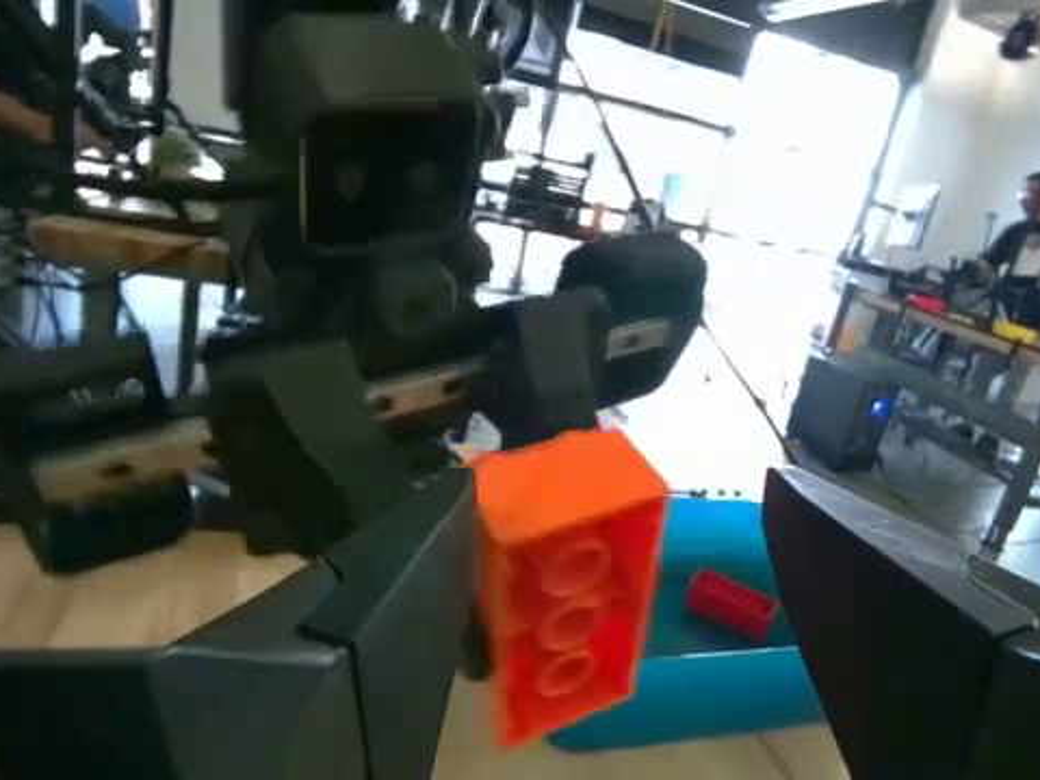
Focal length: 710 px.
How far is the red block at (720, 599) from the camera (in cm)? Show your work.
Real size ≈ 6.5 cm
Edge pixels: (689, 586), (773, 621)
Apparent size = sqrt((773 - 689)^2 + (621 - 586)^2) = 91 px
Depth = focal length * real size / apparent size = 710 * 6.5 / 91 = 50.7 cm
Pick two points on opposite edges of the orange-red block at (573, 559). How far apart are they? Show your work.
Real size ≈ 5.4 cm
Edge pixels: (567, 434), (581, 715)
Apparent size = sqrt((581 - 567)^2 + (715 - 434)^2) = 281 px
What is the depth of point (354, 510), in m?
0.14
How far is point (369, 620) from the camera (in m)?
0.06
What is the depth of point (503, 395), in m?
0.20
